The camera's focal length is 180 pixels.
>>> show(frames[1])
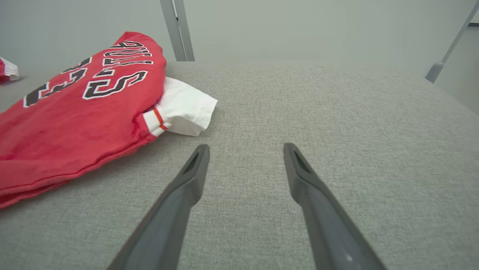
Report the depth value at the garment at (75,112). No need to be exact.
Roughly 7 inches from the viewpoint.
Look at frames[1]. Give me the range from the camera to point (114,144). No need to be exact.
I'd say 6 inches.
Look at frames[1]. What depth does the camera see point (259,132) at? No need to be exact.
8 inches or so.
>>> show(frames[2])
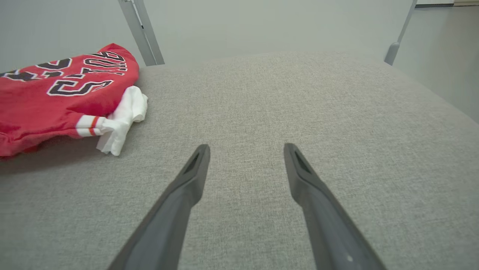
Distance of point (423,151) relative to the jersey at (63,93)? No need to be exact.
Roughly 16 inches.
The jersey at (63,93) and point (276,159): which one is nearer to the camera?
Point (276,159), by the look of it.
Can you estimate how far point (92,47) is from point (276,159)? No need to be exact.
My estimate is 32 inches.
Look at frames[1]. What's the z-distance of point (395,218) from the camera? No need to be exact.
5 inches or so.
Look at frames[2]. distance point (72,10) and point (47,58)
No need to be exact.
That's roughly 9 inches.
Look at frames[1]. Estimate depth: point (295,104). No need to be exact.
Maybe 9 inches.
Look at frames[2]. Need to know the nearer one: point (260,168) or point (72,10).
Point (260,168), it seems.
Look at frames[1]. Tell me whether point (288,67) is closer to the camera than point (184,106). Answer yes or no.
no
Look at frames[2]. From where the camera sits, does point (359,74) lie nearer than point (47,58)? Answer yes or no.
yes
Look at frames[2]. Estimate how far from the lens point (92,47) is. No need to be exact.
Somewhere near 26 inches.
